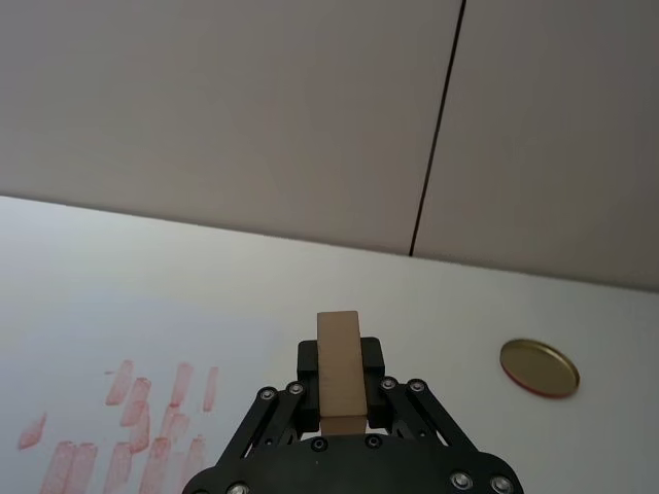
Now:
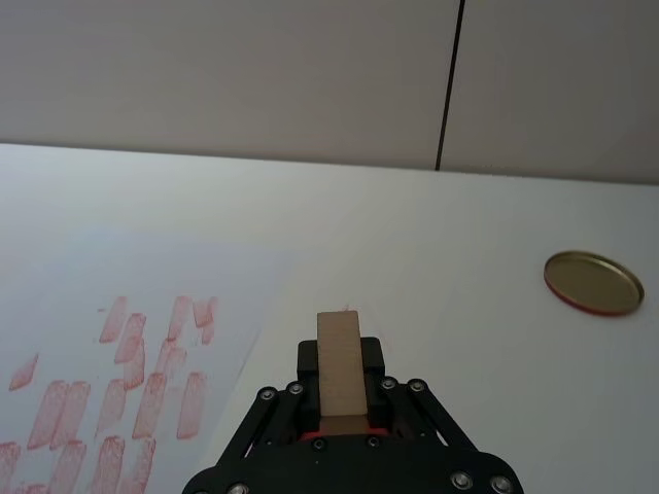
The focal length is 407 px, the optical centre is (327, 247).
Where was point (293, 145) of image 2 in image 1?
[285, 224]
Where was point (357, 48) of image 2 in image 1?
[349, 151]
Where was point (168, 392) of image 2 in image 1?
[172, 456]
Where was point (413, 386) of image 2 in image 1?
on the gripper
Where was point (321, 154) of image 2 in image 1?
[309, 234]
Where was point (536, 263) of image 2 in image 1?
[493, 349]
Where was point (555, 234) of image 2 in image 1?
[509, 321]
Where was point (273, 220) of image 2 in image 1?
[266, 294]
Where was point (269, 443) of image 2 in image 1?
on the gripper
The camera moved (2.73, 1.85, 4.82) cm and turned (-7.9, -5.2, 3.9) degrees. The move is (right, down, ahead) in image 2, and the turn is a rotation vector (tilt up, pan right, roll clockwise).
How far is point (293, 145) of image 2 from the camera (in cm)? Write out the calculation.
Match in image 1: (285, 224)
Lens distortion: small
Corrected for the turn = (285, 224) rotated by (7.9, 5.2, -3.9) degrees = (318, 169)
Shift in x = 318 − 293 = 25 px
Pixels from centre = 318 − 327 = -9 px
Depth = (focal length × move right − pixels from centre × move ahead) / shift = (407 × 2.73 − (-9) × 4.82) / 25 = (1111.11 − (-43.38)) / 25 = 1154.49 / 25 = 46.2 cm
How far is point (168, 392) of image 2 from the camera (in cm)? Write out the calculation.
Match in image 1: (172, 456)
Lens distortion: small
Corrected for the turn = (172, 456) rotated by (7.9, 5.2, -3.9) degrees = (232, 393)
Shift in x = 232 − 168 = 64 px
Pixels from centre = 232 − 327 = -95 px
Depth = (focal length × move right − pixels from centre × move ahead) / shift = (407 × 2.73 − (-95) × 4.82) / 64 = (1111.11 − (-457.9)) / 64 = 1569.01 / 64 = 24.5 cm
